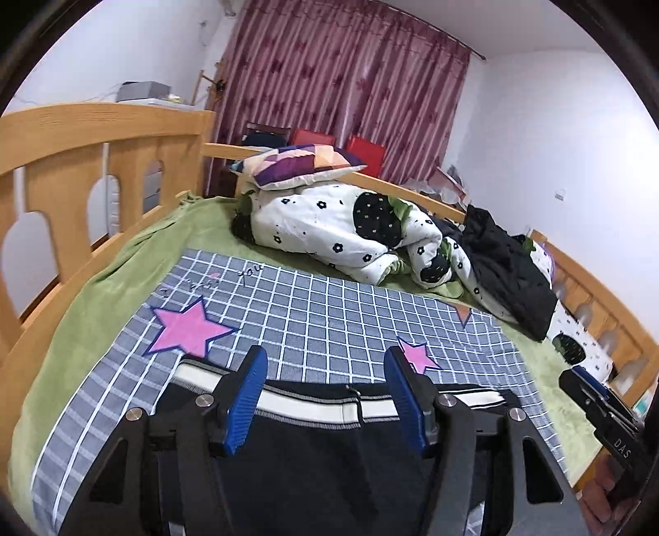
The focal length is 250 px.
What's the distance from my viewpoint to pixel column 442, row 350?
563 mm.
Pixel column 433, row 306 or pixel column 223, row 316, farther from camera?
Pixel column 433, row 306.
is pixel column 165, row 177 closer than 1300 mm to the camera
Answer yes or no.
Yes.
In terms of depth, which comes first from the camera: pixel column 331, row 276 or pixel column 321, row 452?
Pixel column 321, row 452.
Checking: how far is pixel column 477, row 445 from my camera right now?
59 mm.
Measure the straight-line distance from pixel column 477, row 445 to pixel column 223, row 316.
477 mm.
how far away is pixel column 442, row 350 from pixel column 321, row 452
409 mm.
